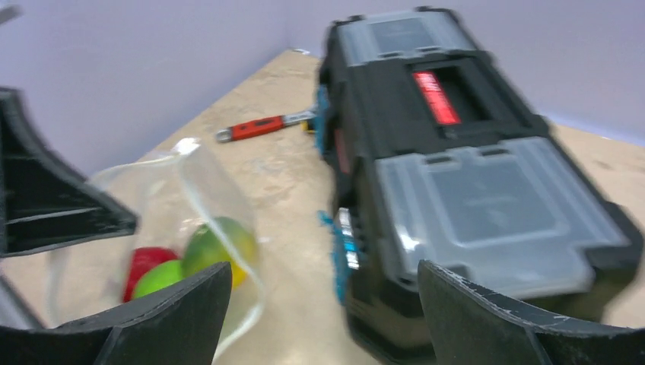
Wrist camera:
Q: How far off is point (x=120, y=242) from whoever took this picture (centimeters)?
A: 50.0 cm
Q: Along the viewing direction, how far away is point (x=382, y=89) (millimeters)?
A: 336 mm
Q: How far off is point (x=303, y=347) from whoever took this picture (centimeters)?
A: 38.0 cm
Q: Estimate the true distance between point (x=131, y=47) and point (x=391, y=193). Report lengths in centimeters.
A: 54.7 cm
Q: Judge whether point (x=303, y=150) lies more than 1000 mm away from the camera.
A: no
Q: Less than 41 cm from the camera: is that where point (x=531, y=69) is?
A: no
